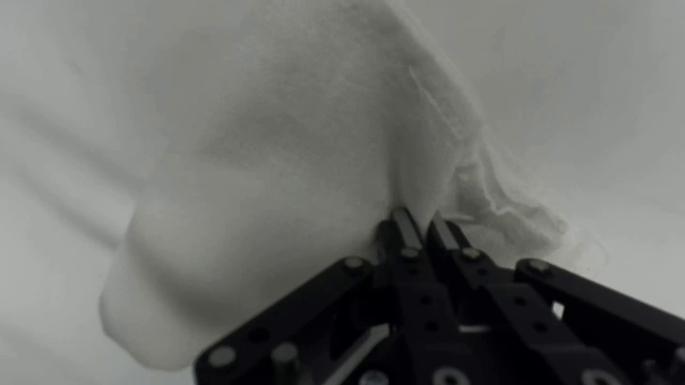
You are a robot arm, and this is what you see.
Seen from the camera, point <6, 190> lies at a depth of sixteen centimetres.
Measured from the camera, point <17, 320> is eighteen centimetres away.
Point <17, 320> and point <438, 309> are nineteen centimetres apart.
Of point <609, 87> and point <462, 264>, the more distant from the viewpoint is point <609, 87>.
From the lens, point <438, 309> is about nine centimetres away.
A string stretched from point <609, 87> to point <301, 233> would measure fifteen centimetres.
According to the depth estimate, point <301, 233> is seventeen centimetres from the camera.
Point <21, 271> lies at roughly seventeen centimetres from the camera.
